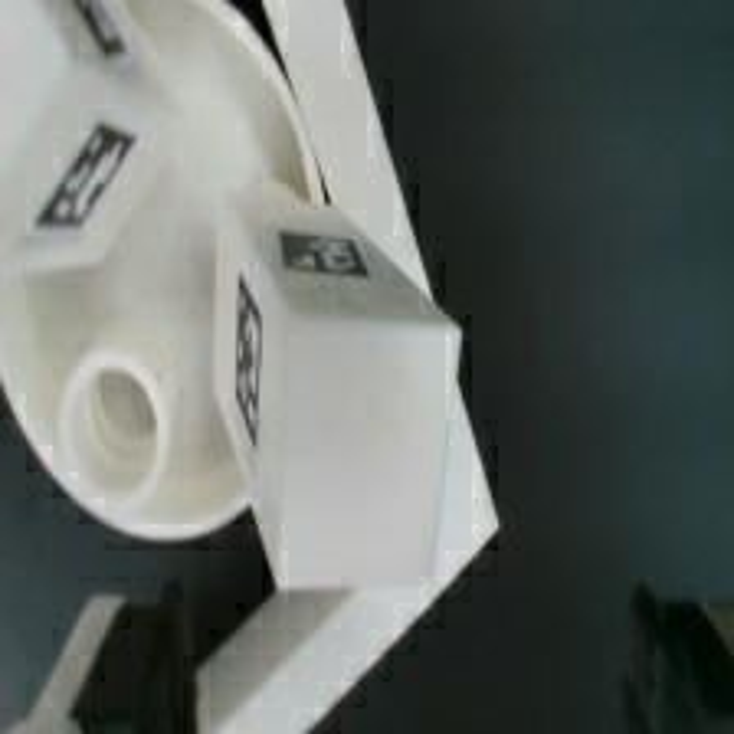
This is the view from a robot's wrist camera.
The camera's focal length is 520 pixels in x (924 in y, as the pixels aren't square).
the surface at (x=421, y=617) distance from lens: 9.2 inches
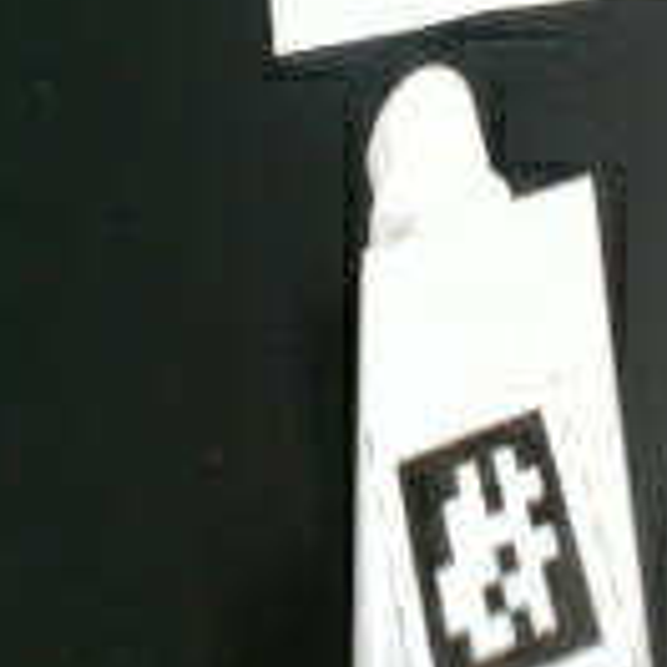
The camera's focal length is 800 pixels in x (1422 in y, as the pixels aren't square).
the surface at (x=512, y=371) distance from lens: 4.1 inches
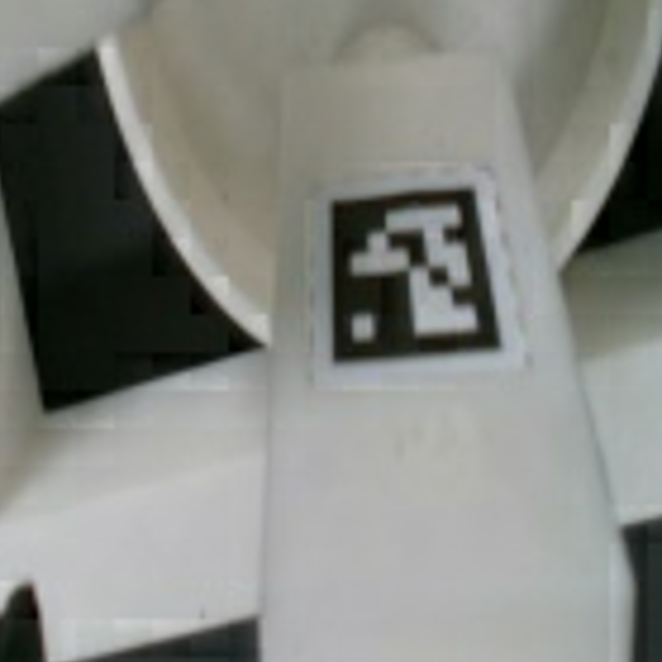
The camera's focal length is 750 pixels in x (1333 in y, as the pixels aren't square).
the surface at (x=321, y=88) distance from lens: 4.8 inches
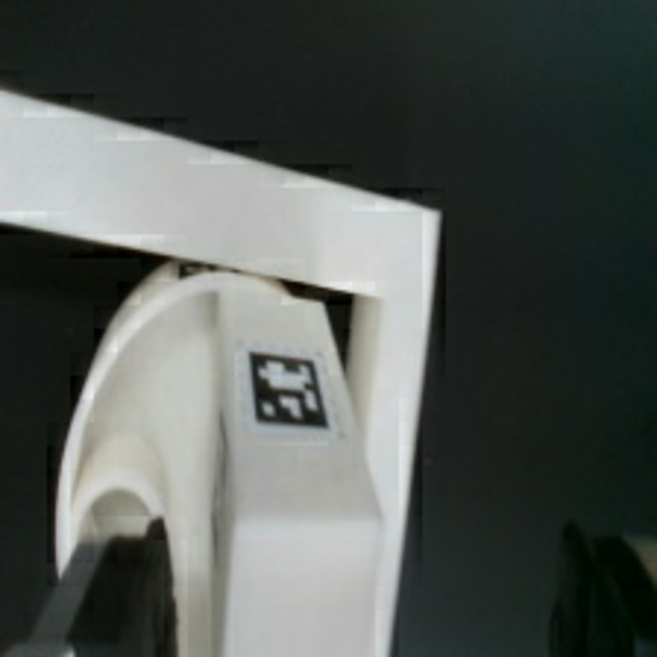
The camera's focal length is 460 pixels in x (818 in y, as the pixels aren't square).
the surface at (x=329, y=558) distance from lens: 4.2 inches
